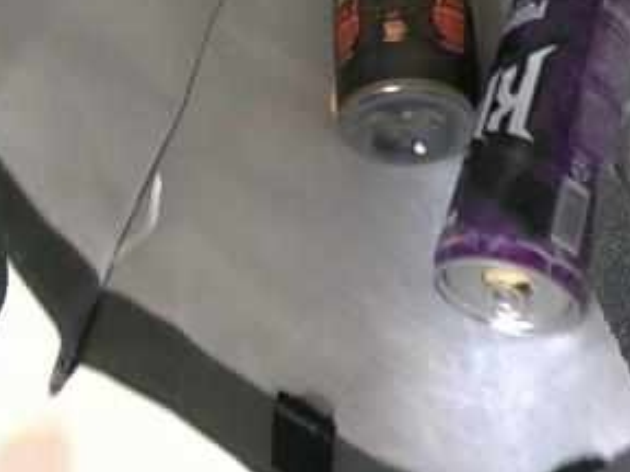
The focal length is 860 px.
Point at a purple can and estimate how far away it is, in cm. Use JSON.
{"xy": [517, 237], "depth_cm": 29.2}
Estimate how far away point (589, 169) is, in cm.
31.4
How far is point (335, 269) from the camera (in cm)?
32.0
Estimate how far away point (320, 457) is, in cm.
27.2
